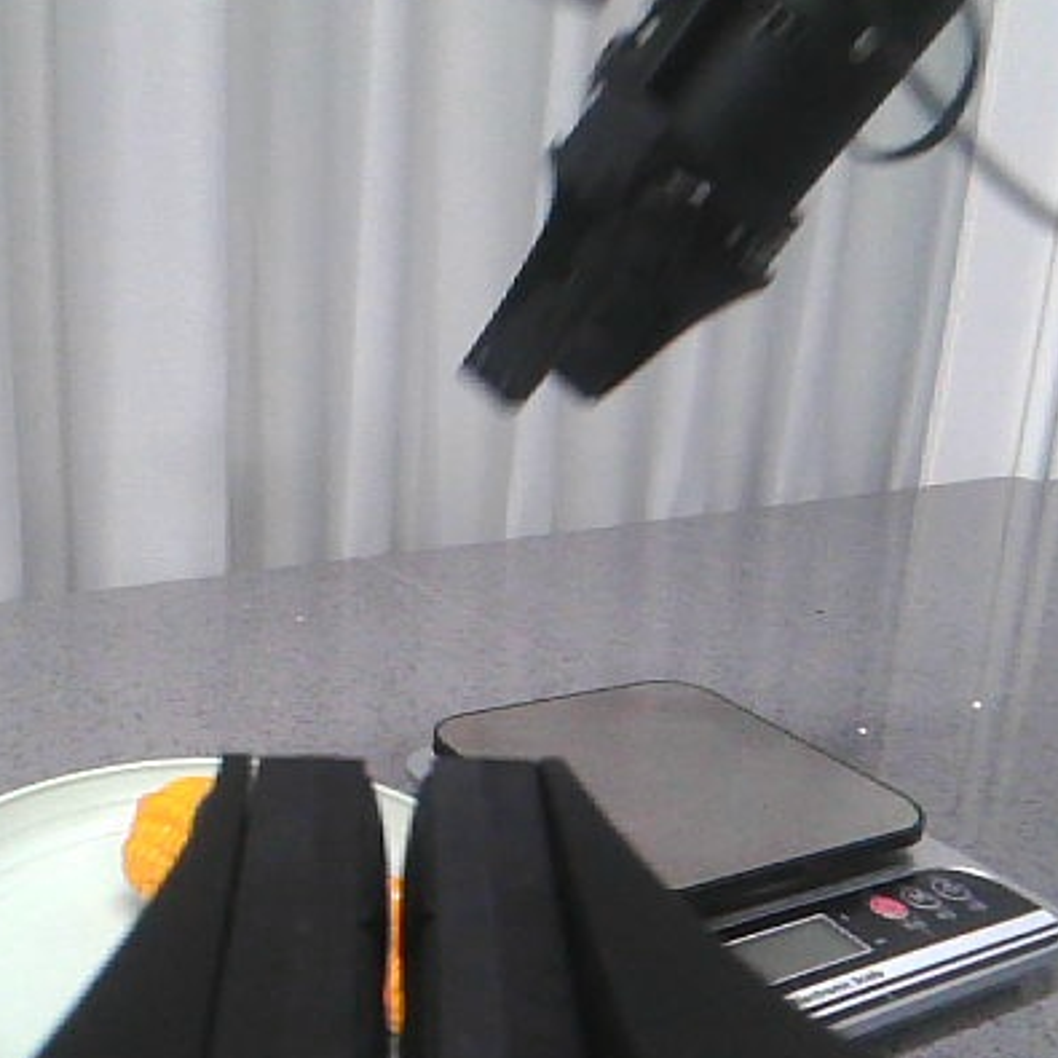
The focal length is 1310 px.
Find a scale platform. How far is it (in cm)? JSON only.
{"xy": [807, 858], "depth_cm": 43.2}
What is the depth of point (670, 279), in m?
0.371
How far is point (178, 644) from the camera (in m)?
0.696
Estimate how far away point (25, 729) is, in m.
0.585
